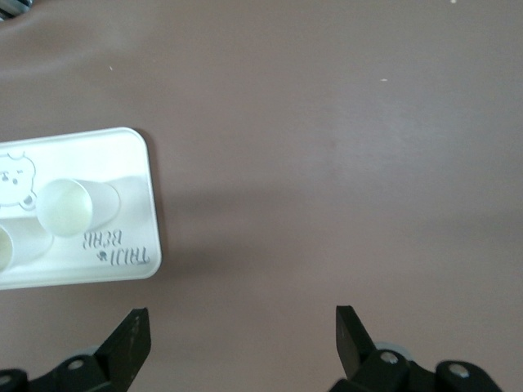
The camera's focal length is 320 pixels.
Query: Is the tray @ x=120, y=249 beyond a 500 mm straight-line reach from the fingertips of the gripper? Format: JSON
Result: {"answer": false}
Query: Does the cup need to be pushed right or left to be horizontally centred in the photo? Format: JSON
Result: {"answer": "right"}
